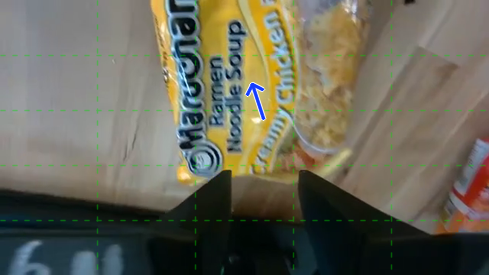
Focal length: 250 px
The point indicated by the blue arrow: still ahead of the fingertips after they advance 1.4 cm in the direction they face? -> Yes
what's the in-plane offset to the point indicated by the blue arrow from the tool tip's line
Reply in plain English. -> 1 cm to the left and 4 cm up in the end effector's frame.
